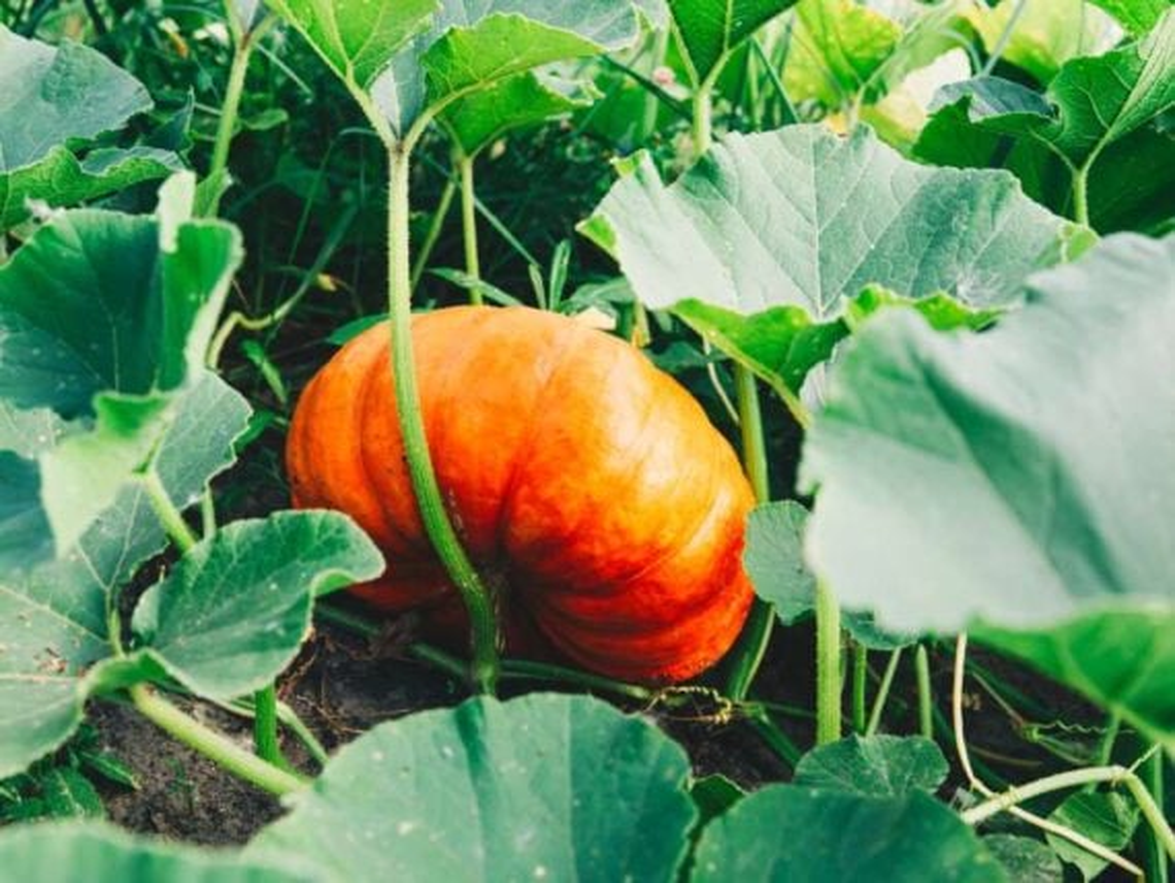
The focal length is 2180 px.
### Tell me the actual length of the plant stalk at [417, 428]. [feet] Round it.
1 ft

### Work out how far the green leaf at [817, 242] is from the camera's viewpoint. [feet] Round it.
4 ft

### At what distance from the camera does the plant stalk at [417, 428] appear (feet)? Round it.
4 ft

### How far back from the lens is the pumpkin at [543, 485] (feet)? Round it.
4 ft

### The length of the green leaf at [817, 242] is what (feet)? Round it.
1 ft

